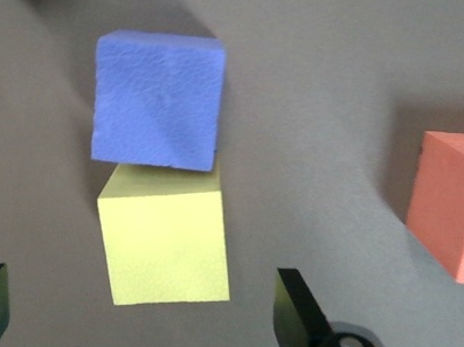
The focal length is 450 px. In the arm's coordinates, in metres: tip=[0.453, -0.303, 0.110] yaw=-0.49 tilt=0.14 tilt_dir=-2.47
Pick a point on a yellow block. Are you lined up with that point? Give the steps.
Yellow block: pixel (160, 214)
Where the gripper would land: (156, 221)
Offset right in the picture: about 0.002 m
Offset up in the picture: about 0.005 m
Picture right, in the arm's axes = (cos(yaw), sin(yaw)) = (cos(-0.49), sin(-0.49)) = (0.882, -0.471)
Picture up, in the arm's axes = (-sin(yaw), cos(yaw)) = (0.471, 0.882)
Move = offset right * picture right + offset up * picture up = 0.002 * (0.882, -0.471) + 0.005 * (0.471, 0.882) = (0.004, 0.003) m
Target = tip + move = (0.453, -0.303) + (0.004, 0.003) = (0.457, -0.300) m
Distance to move = sqrt(0.004^2 + 0.003^2) = 0.005 m
Lined up (within 0.02 m)? 0.005 < 0.02, so yes
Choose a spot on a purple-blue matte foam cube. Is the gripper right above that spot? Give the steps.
Purple-blue matte foam cube: pixel (158, 99)
Where the gripper would land: (156, 221)
Offset right in the picture: about 0.003 m
Offset up in the picture: about 0.060 m
Picture right, in the arm's axes = (cos(yaw), sin(yaw)) = (cos(-0.49), sin(-0.49)) = (0.882, -0.471)
Picture up, in the arm's axes = (-sin(yaw), cos(yaw)) = (0.471, 0.882)
Move = offset right * picture right + offset up * picture up = 0.003 * (0.882, -0.471) + 0.060 * (0.471, 0.882) = (0.031, 0.052) m
Target = tip + move = (0.453, -0.303) + (0.031, 0.052) = (0.484, -0.251) m
Distance to move = sqrt(0.031^2 + 0.052^2) = 0.061 m
Lined up (within 0.02 m)? 0.061 >= 0.02, so no
